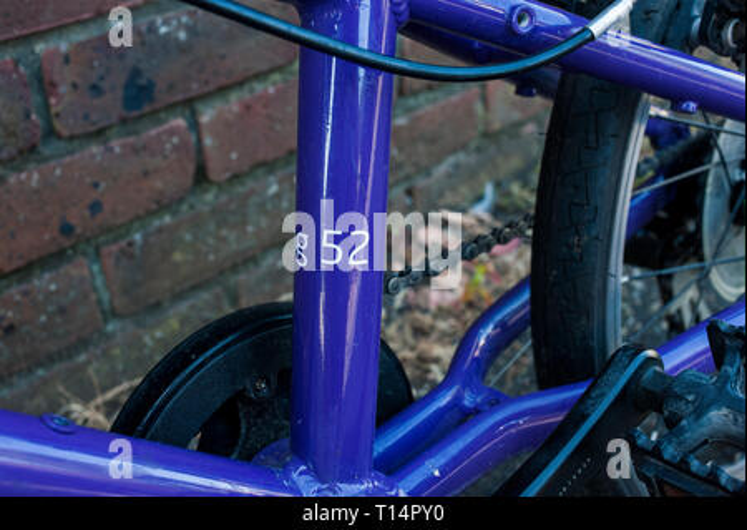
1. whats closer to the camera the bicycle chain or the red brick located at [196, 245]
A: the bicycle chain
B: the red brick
A: the bicycle chain
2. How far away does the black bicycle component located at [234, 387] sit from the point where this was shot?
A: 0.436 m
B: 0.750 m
B: 0.750 m
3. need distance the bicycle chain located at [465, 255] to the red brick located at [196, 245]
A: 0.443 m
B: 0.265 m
B: 0.265 m
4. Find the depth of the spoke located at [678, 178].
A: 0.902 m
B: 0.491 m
A: 0.902 m
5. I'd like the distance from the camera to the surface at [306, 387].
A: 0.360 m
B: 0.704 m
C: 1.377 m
B: 0.704 m
